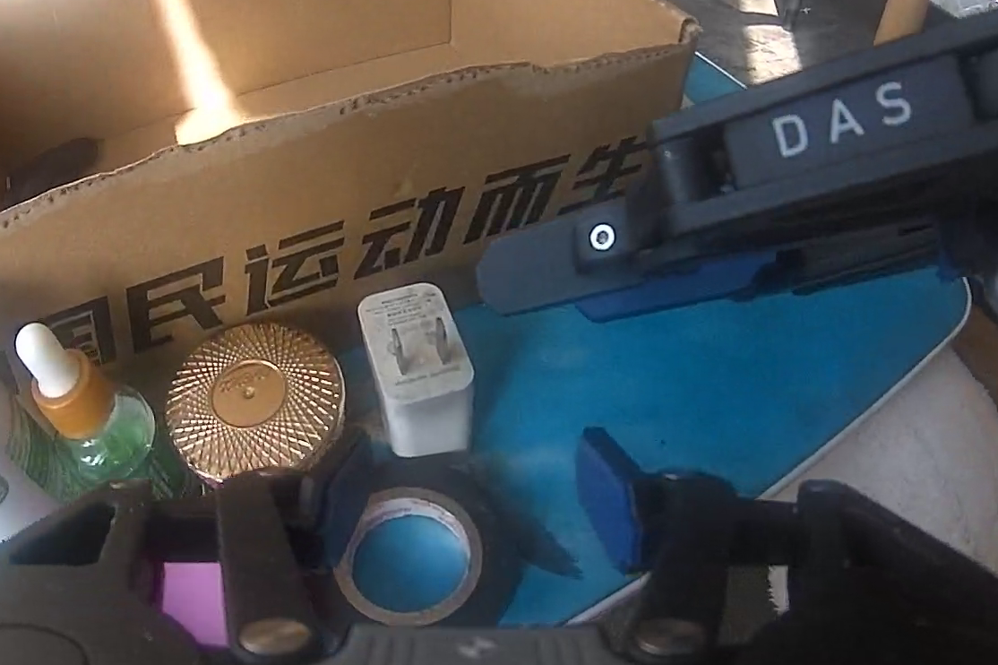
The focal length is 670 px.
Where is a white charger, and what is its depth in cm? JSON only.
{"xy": [420, 364], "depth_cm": 20.4}
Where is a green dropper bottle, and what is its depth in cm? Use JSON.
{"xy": [101, 420], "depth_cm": 16.4}
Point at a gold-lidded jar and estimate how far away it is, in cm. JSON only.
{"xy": [255, 401], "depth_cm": 19.7}
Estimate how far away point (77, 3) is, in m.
0.301
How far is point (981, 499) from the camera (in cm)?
22.1
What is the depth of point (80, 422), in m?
0.158
